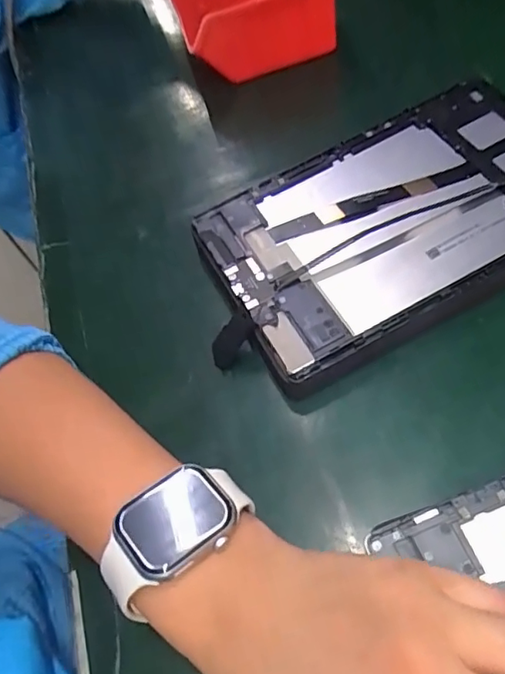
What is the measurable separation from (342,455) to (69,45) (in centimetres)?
54.9

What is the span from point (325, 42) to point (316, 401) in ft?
1.145

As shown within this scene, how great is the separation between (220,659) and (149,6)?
63.2 centimetres

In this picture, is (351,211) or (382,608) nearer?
(382,608)

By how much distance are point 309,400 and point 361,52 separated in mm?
579

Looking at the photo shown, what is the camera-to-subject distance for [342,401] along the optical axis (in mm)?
325

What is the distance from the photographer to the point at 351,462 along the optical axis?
1.000ft

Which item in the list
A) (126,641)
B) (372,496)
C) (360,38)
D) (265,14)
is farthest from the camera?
(360,38)

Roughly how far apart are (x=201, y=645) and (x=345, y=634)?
0.062 m

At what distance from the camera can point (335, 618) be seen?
0.639ft

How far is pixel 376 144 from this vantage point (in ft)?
1.285

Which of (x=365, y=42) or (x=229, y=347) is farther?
(x=365, y=42)

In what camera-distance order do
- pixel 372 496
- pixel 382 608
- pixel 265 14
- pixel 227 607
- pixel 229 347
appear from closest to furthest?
pixel 382 608 → pixel 227 607 → pixel 372 496 → pixel 229 347 → pixel 265 14

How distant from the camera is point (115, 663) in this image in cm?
26.8

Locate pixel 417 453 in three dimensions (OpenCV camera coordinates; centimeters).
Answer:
(9.6, 6.8, 30.9)

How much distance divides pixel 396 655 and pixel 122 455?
15.0 centimetres

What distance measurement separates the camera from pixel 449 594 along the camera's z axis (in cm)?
20.0

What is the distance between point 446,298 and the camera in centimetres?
31.9

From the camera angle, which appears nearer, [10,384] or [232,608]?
[232,608]

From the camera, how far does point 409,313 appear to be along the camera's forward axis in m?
0.317

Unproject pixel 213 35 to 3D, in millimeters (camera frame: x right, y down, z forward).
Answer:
(-30, -232, 443)

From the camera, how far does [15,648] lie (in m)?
0.304

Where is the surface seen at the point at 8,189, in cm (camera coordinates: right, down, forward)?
(-37.7, -22.7, 89.0)
